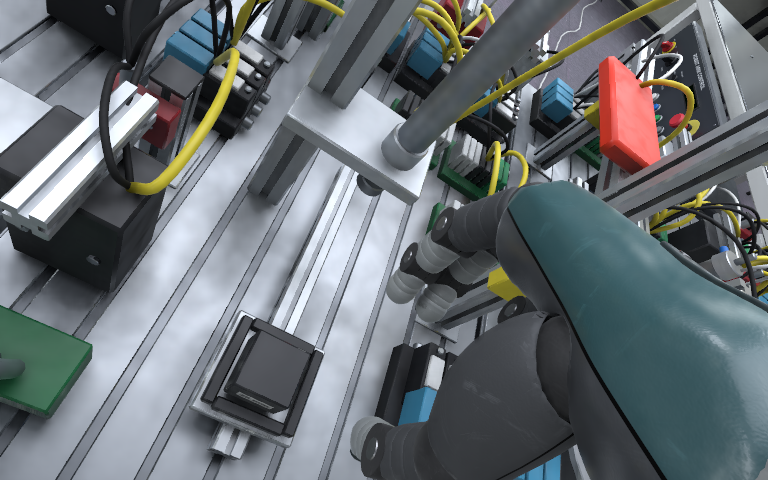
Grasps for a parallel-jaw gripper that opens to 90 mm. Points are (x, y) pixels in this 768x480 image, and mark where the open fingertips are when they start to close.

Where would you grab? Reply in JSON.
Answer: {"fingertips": [[193, 359], [315, 410]]}

